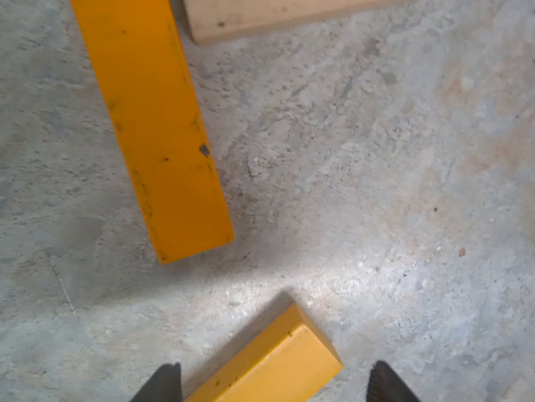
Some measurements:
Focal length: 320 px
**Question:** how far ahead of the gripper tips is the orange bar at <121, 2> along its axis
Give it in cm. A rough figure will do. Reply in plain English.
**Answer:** The approach depth from the fingertips to the orange bar at <121, 2> is about 5 centimeters.

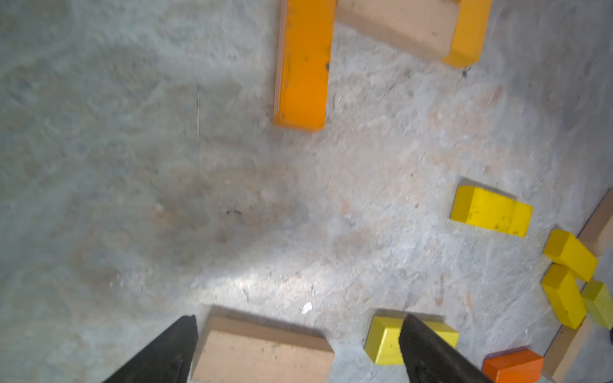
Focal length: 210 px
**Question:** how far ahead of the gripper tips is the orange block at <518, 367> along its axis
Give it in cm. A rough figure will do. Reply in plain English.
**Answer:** The approach depth from the fingertips to the orange block at <518, 367> is about 7 centimeters.

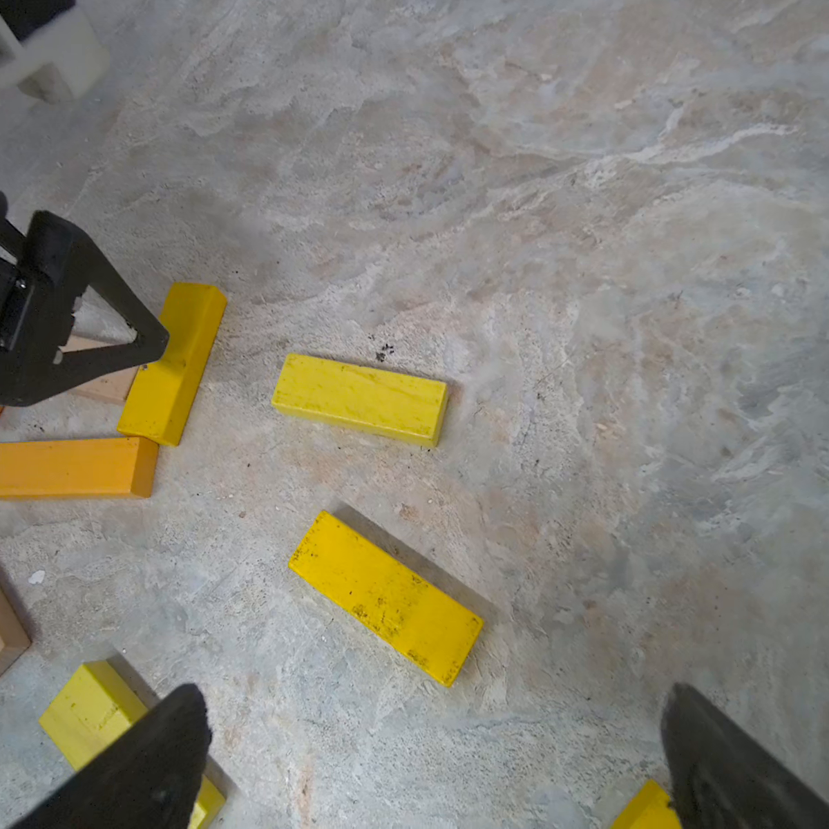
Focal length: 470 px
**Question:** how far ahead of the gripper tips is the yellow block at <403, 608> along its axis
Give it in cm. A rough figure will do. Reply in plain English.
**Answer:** The approach depth from the fingertips to the yellow block at <403, 608> is about 9 centimeters.

